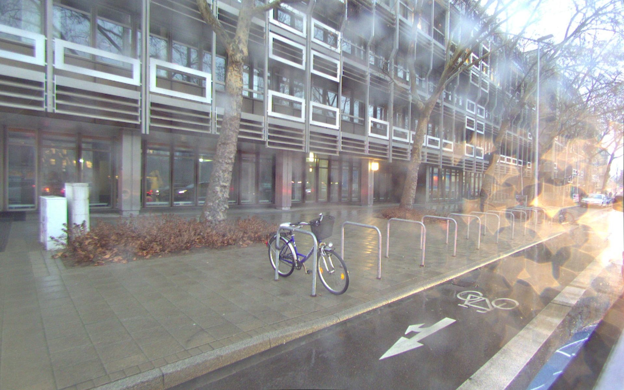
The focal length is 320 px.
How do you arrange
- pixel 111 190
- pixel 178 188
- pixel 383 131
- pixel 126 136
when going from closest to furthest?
1. pixel 126 136
2. pixel 111 190
3. pixel 383 131
4. pixel 178 188

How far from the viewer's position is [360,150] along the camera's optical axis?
19.1 metres

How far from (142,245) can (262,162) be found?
43.6 feet

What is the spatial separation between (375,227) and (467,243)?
3.31 metres

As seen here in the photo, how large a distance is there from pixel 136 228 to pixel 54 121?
7.21 meters

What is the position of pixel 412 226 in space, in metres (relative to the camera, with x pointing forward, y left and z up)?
(12.34, -4.00, -1.29)

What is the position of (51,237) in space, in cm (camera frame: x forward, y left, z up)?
(641, 509, -88)

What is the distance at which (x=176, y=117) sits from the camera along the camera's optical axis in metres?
12.6

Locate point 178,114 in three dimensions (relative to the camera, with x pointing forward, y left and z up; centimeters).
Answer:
(1270, 509, 291)

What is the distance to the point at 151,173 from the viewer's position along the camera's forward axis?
31345 millimetres

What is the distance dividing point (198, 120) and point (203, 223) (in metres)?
6.33

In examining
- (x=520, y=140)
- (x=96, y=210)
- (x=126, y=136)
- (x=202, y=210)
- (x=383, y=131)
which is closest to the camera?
(x=202, y=210)

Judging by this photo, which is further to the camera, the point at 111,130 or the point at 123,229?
the point at 111,130

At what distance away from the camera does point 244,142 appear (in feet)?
50.3

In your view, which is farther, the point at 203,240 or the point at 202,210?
the point at 202,210

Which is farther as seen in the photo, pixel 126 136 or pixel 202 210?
pixel 126 136

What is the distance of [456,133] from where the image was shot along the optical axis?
31.3m

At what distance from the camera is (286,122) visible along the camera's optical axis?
15111 millimetres

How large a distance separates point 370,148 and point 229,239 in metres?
13.6

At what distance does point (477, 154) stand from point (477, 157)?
10.6 inches

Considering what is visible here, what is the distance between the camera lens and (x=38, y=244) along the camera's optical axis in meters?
6.69

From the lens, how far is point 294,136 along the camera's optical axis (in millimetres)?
15292

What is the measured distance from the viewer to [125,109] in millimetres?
10589
